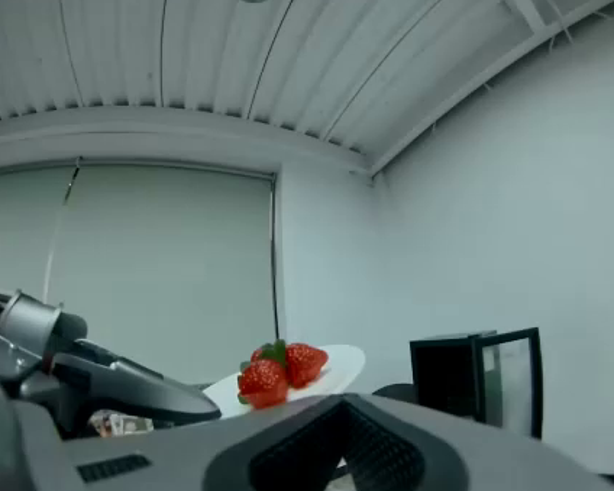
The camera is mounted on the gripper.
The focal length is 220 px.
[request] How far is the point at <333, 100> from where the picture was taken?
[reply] Its depth is about 5.6 feet.
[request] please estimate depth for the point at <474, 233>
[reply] Depth: 4.1 feet.
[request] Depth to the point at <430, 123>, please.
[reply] The depth is 5.3 feet.
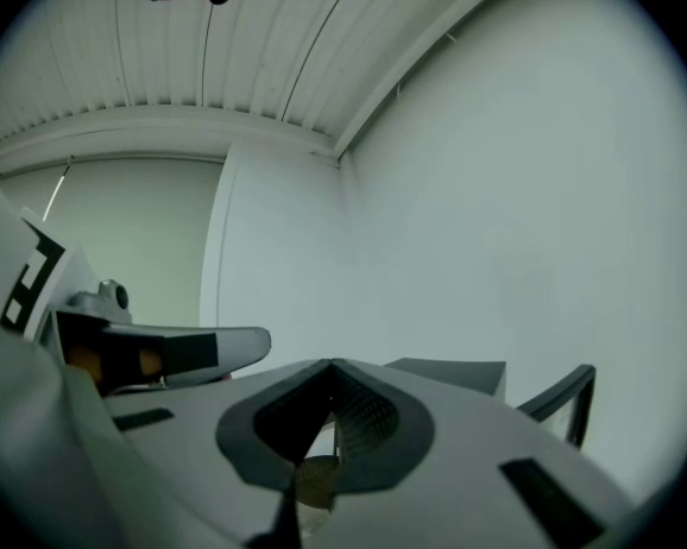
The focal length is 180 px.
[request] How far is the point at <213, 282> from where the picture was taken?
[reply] Its depth is about 2.8 feet.
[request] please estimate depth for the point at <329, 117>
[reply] Depth: 4.3 feet.
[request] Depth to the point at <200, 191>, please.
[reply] The depth is 3.5 feet.
